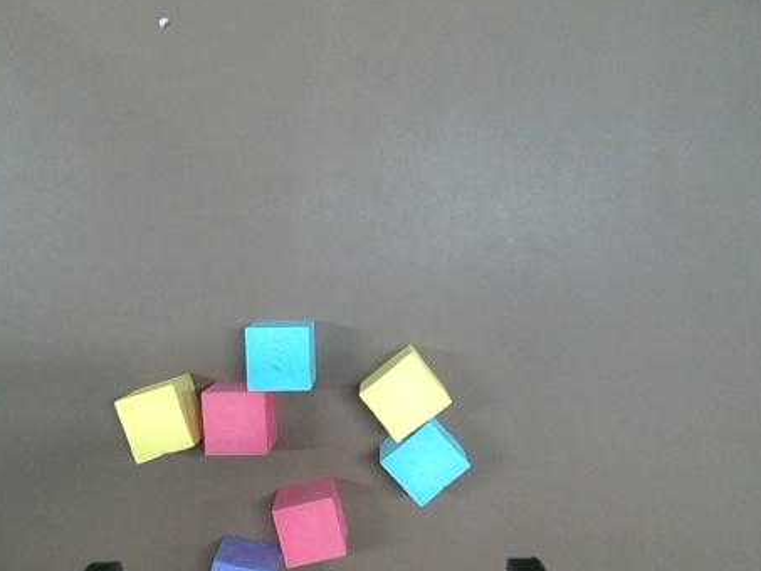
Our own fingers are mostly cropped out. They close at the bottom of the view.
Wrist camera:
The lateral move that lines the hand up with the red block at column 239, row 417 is four inches to the left.
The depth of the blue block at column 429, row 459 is twenty-three inches.
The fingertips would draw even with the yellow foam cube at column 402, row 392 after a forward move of seventeen inches.
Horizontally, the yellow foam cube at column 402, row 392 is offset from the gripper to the right.
